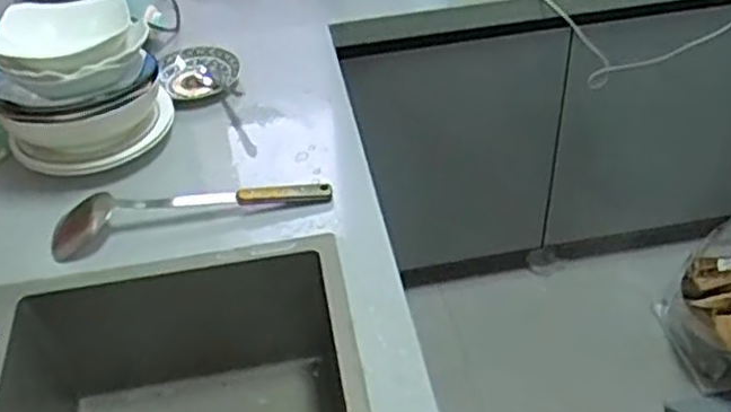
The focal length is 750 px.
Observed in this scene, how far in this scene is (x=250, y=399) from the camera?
40.98 inches

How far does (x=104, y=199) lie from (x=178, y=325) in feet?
0.643

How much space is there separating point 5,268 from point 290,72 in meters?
0.821

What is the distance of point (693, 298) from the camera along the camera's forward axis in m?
1.614

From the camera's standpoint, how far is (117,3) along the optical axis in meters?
1.052

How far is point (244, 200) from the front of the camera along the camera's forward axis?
0.983 m

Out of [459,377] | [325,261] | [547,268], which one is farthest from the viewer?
[547,268]

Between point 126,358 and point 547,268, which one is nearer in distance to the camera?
point 126,358

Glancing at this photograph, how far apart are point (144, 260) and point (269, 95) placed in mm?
773

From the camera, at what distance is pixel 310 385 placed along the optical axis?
1.026 m

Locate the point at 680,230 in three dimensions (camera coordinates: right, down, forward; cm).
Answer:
(86.5, 6.8, 205.6)

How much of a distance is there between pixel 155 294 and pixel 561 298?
3.912 ft

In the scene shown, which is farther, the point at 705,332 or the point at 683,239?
the point at 683,239

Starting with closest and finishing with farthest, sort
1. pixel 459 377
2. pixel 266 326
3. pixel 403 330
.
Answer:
pixel 403 330 → pixel 266 326 → pixel 459 377

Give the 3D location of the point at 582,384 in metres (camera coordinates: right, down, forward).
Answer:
(0.528, 0.433, 1.824)

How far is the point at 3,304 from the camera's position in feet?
3.046

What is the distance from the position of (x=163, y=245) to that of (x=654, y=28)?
1.175m

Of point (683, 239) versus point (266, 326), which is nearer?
point (266, 326)

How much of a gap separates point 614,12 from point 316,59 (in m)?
0.648

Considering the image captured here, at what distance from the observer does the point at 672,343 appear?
1839mm

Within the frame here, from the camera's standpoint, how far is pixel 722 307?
1.596 m

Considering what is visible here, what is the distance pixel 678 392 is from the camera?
1819 millimetres

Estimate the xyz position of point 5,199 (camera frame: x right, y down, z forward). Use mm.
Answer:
(-511, -10, 1063)
